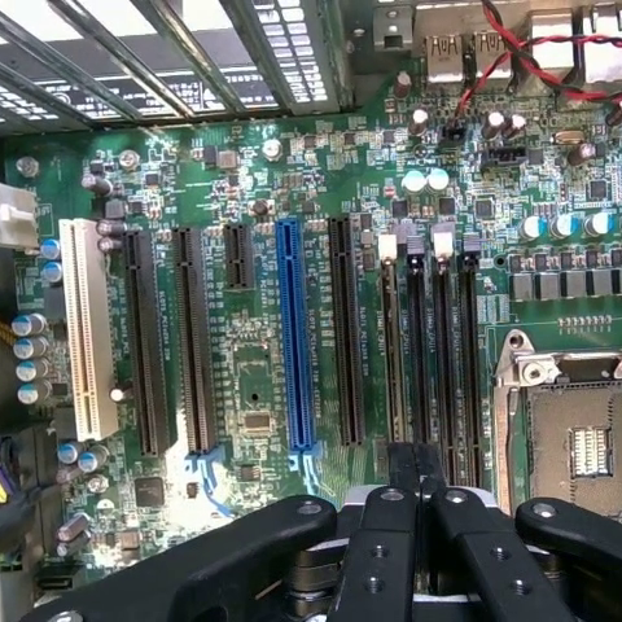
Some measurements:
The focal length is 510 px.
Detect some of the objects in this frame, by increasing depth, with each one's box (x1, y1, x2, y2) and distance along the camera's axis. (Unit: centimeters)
white plastic connector: [433, 232, 454, 259]; 18.7 cm
white plastic connector: [378, 235, 398, 262]; 18.9 cm
white plastic connector: [58, 219, 118, 441]; 19.5 cm

